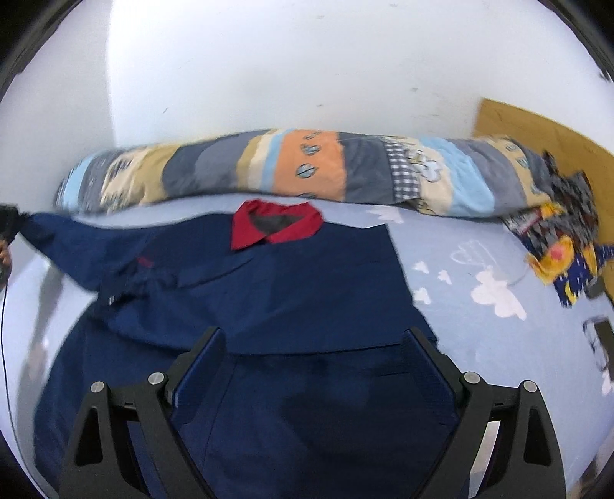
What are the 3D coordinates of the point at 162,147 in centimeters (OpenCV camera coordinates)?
(-42.9, -33.1, 52.2)

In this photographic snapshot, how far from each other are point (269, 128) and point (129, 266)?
788mm

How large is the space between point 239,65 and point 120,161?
1.902 feet

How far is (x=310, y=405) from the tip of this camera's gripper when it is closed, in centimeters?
11.3

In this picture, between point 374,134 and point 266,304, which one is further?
point 374,134

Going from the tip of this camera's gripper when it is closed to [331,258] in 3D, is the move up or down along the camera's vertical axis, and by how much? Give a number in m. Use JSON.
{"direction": "up", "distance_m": 0.042}

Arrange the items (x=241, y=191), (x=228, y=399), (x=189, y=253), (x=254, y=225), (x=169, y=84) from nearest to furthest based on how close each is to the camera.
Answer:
(x=228, y=399) → (x=189, y=253) → (x=254, y=225) → (x=241, y=191) → (x=169, y=84)

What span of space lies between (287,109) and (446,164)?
0.65 meters

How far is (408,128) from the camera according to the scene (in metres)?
0.86

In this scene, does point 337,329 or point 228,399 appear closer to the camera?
point 228,399

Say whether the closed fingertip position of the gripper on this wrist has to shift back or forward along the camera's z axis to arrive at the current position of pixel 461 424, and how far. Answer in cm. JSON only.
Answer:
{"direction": "back", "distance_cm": 8.4}

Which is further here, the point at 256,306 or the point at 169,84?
the point at 169,84

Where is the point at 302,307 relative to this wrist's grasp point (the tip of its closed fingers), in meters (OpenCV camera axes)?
(-0.010, 0.017, 0.145)

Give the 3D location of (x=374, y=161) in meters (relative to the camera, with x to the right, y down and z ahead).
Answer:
(0.144, -0.226, 0.483)

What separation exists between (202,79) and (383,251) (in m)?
0.97

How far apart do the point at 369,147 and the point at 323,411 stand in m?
0.53

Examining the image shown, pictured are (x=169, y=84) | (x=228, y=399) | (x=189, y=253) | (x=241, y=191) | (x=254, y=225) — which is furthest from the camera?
(x=169, y=84)

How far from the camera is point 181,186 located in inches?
19.59

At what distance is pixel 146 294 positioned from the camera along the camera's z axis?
27.3 cm

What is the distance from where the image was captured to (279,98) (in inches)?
30.25

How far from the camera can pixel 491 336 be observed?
9.68 inches

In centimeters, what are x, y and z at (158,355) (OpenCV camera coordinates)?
(-17.5, 10.8, 21.4)

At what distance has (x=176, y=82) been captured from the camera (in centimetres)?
65.2

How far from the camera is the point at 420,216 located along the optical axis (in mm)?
495

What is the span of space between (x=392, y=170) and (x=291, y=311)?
0.39 meters

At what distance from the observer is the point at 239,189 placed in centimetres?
52.2

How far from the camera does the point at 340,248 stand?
370 mm
